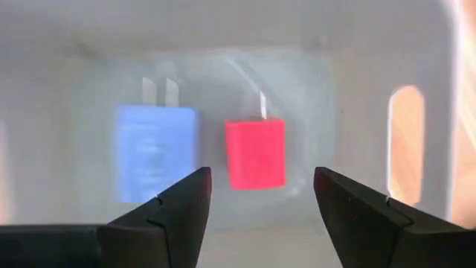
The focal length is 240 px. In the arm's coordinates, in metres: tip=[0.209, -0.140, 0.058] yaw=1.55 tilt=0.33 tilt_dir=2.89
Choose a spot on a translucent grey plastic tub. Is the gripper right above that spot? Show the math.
Translucent grey plastic tub: at (245, 67)
Going straight down, the gripper lands at: (247, 159)
Offset right in the image ≈ -0.001 m
Offset up in the image ≈ 0.064 m
Image right, in the arm's axes = (cos(yaw), sin(yaw)) = (cos(1.55), sin(1.55)) = (0.021, 1.000)
Image up, in the arm's axes = (-sin(yaw), cos(yaw)) = (-1.000, 0.021)
Move = offset right × image right + offset up × image up = -0.001 × (0.021, 1.000) + 0.064 × (-1.000, 0.021) = (-0.064, 0.000) m
Goal = tip + move = (0.209, -0.140) + (-0.064, 0.000) = (0.145, -0.140) m
Distance to move = √((-0.064)² + 0.000²) = 0.064 m
Lined up (within 0.02 m)? 0.064 ≥ 0.02, so no
